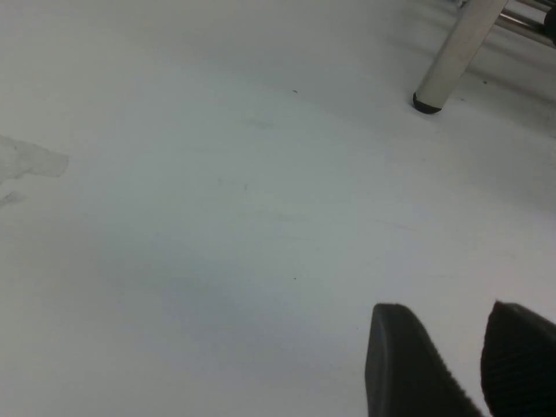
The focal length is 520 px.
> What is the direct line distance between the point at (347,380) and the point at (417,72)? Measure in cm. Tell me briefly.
The distance separating the point at (347,380) and the point at (417,72) is roughly 30.0 centimeters.
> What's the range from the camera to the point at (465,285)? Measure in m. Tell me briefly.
The camera sees the point at (465,285) at a depth of 0.299 meters.
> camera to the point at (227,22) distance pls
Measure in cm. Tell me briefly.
From the lens, the point at (227,22) is about 42.0 centimeters away.
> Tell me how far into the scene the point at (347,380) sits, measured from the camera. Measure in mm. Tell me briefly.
The camera is separated from the point at (347,380) by 238 millimeters.
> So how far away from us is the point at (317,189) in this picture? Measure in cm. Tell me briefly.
The z-distance from the camera to the point at (317,189) is 31.8 centimeters.
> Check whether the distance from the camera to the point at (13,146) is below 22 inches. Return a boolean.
true
